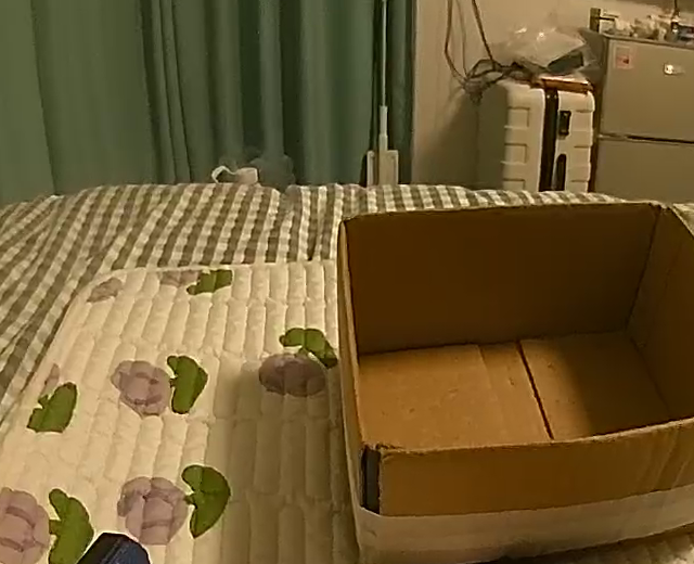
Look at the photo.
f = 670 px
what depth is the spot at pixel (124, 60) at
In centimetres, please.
199.3

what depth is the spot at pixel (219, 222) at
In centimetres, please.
62.2

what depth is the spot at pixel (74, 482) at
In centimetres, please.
32.6

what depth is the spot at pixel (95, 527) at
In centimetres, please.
31.0

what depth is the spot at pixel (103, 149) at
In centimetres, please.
185.1

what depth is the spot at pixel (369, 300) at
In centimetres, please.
42.8

